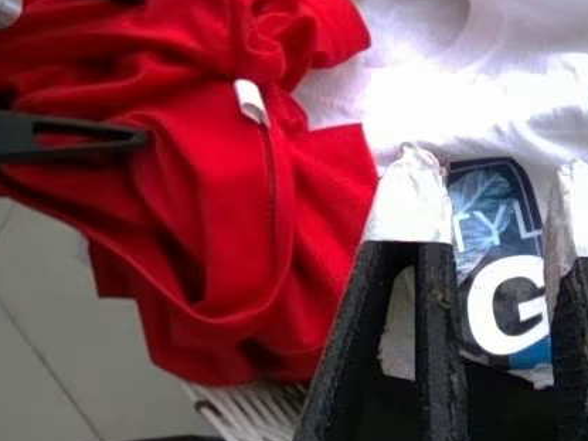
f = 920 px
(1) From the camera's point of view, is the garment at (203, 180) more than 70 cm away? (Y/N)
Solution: N.
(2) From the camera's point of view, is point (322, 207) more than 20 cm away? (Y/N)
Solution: Y.
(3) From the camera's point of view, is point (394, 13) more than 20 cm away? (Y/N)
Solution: Y.
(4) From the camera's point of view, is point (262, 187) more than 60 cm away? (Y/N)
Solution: N.
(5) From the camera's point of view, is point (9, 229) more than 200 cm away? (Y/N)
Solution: N.
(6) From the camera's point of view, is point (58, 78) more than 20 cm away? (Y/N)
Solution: Y.
